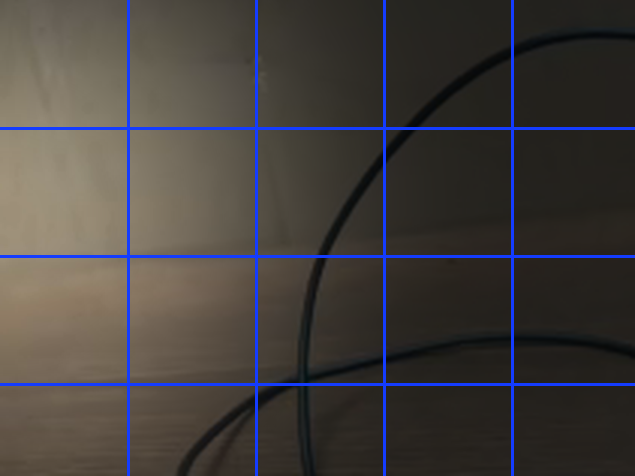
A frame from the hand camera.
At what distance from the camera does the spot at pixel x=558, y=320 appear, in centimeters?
50.7 cm
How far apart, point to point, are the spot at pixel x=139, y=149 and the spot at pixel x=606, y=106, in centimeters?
30.0 cm
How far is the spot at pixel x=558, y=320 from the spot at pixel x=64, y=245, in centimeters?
36.3 cm
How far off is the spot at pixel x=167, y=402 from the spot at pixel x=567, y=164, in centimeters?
28.8 cm
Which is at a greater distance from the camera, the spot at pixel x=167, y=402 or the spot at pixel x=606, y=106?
The spot at pixel x=606, y=106
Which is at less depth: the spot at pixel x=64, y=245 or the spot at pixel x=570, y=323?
The spot at pixel x=570, y=323
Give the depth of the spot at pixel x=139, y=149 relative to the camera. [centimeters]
66.1 cm
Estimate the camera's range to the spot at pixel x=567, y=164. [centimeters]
61.3 cm
